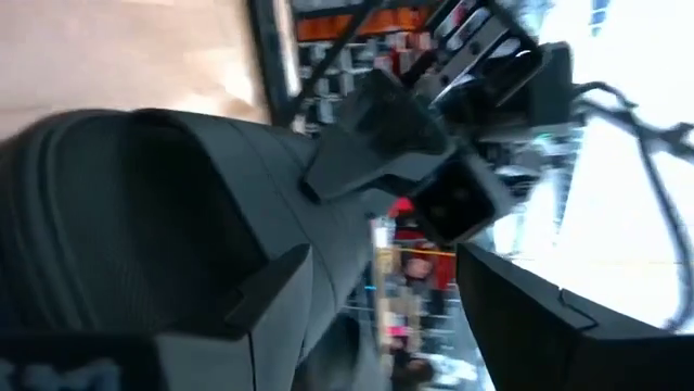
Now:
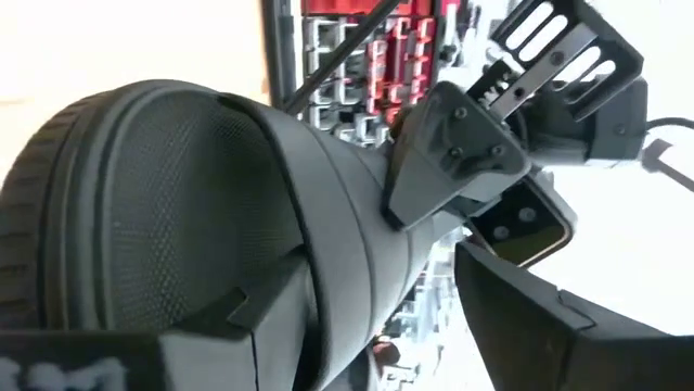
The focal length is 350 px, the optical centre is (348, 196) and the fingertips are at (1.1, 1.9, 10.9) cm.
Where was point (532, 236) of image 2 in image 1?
[466, 213]
